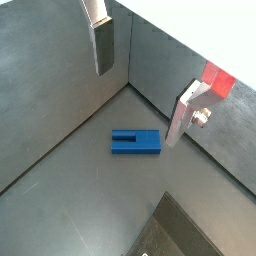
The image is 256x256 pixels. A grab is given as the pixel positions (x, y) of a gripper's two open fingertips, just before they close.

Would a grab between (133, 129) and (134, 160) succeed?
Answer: Yes

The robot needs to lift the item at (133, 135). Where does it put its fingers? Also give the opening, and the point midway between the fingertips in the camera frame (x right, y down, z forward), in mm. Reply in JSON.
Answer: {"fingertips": [[135, 128], [136, 160]], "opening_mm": 59, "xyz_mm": [22, 23, 330]}

